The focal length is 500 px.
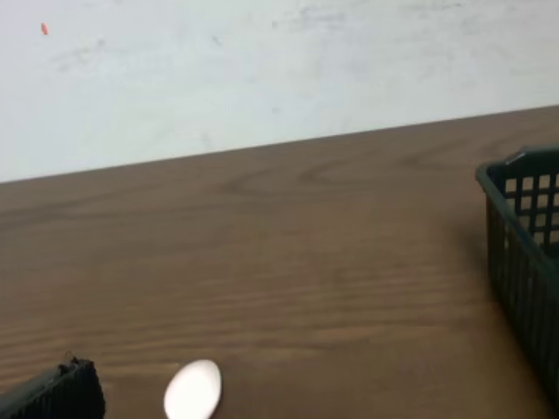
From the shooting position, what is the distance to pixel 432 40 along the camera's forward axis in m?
0.57

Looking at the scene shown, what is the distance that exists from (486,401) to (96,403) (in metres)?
0.24

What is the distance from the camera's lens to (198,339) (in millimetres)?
349

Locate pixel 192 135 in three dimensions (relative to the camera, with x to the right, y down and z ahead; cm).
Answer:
(-10.4, -8.9, 61.1)

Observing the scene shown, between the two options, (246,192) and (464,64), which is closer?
(246,192)

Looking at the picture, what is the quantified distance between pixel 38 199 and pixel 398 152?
408mm

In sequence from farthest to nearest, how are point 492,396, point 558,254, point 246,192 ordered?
point 246,192 > point 558,254 > point 492,396

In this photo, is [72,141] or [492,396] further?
[72,141]

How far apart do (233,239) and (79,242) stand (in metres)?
0.15

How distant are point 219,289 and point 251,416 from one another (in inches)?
4.87

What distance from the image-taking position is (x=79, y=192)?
576 mm

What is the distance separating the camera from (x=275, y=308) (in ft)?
1.19

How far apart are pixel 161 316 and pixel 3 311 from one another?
0.13 meters

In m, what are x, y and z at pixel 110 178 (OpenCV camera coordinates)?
(-0.197, -0.036, 0.598)

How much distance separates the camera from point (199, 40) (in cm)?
55.6

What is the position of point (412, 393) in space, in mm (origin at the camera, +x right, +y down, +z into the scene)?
(78, 109, 283)

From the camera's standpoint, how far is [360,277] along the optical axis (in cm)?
38.1

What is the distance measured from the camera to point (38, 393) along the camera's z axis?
82 mm

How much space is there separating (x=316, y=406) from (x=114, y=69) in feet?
1.45

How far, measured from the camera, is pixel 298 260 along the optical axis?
0.41 m

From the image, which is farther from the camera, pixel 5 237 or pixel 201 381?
pixel 5 237

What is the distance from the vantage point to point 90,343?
36.1cm

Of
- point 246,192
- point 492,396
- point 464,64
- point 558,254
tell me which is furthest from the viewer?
point 464,64
